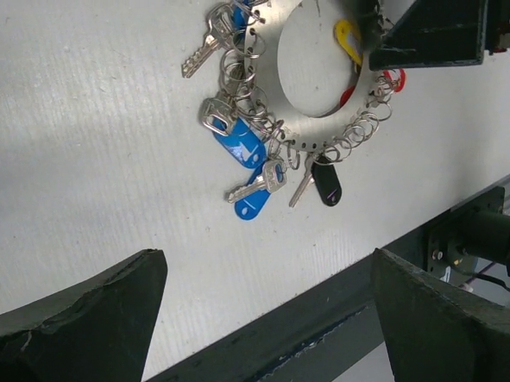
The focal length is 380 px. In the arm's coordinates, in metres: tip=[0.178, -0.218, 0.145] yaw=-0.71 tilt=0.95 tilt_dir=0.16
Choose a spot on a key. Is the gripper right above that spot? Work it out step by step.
Key: pixel (217, 38)
Spot straight below the gripper: (143, 211)
Error right in the image ≈ 0.051 m
Error up in the image ≈ 0.107 m
Image right, in the arm's axes = (cos(yaw), sin(yaw)) = (cos(-0.71), sin(-0.71)) = (0.758, -0.652)
Image up, in the arm's axes = (-sin(yaw), cos(yaw)) = (0.652, 0.758)
Move = error right · image right + error up · image up = 0.051 · (0.758, -0.652) + 0.107 · (0.652, 0.758) = (0.108, 0.048) m
New position = tip + move = (0.178, -0.218) + (0.108, 0.048) = (0.286, -0.170) m
Length of the move = √(0.108² + 0.048²) = 0.118 m
Lined up (within 0.02 m)? 0.118 ≥ 0.02, so no
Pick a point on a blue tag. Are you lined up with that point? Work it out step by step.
Blue tag: pixel (242, 144)
Spot straight below the gripper: (143, 211)
Error right in the image ≈ 0.069 m
Error up in the image ≈ 0.041 m
Image right, in the arm's axes = (cos(yaw), sin(yaw)) = (cos(-0.71), sin(-0.71)) = (0.758, -0.652)
Image up, in the arm's axes = (-sin(yaw), cos(yaw)) = (0.652, 0.758)
Move = error right · image right + error up · image up = 0.069 · (0.758, -0.652) + 0.041 · (0.652, 0.758) = (0.079, -0.014) m
New position = tip + move = (0.178, -0.218) + (0.079, -0.014) = (0.257, -0.232) m
Length of the move = √(0.079² + (-0.014)²) = 0.080 m
Lined up (within 0.02 m)? 0.080 ≥ 0.02, so no
